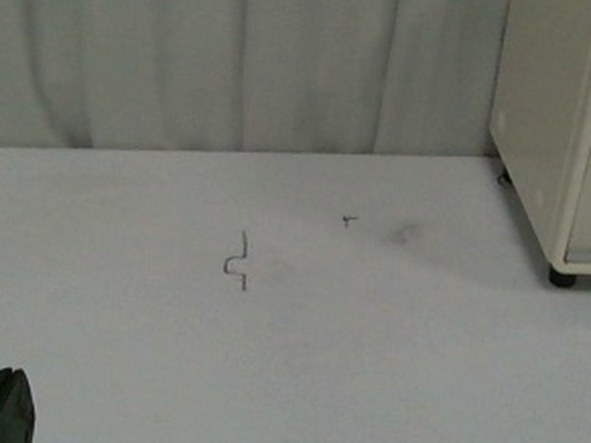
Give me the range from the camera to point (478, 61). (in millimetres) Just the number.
635

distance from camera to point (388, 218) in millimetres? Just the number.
616

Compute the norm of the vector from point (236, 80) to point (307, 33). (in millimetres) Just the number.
69

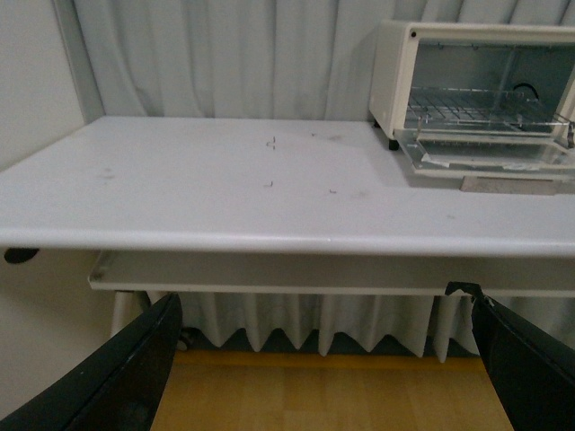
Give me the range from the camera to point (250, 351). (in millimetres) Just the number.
992

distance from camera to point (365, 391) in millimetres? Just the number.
932

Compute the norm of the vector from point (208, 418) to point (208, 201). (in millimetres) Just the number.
665

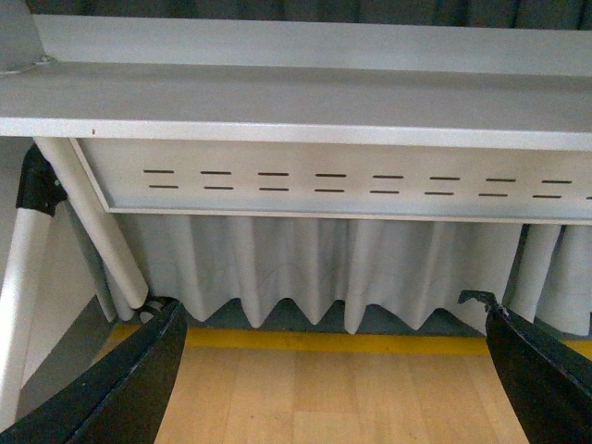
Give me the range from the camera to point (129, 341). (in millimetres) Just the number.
81

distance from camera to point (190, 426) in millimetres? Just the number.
658

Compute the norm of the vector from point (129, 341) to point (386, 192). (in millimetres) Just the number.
558

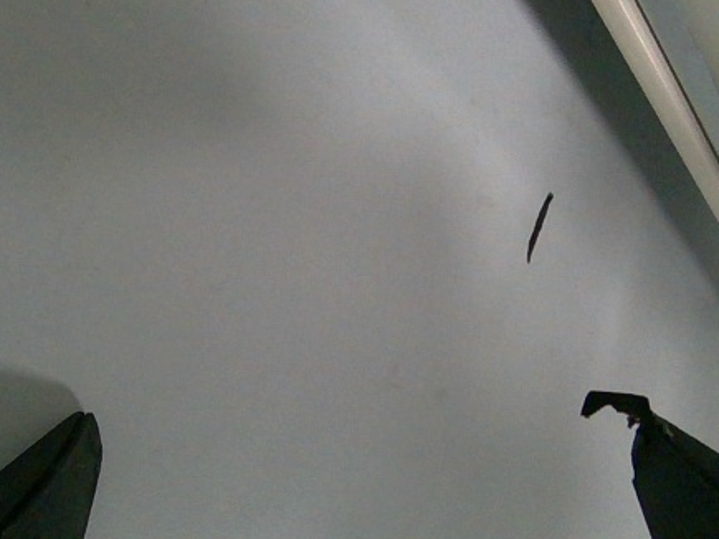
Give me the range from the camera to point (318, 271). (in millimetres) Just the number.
129

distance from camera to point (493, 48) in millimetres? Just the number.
167

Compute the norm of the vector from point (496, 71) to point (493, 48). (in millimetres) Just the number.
6

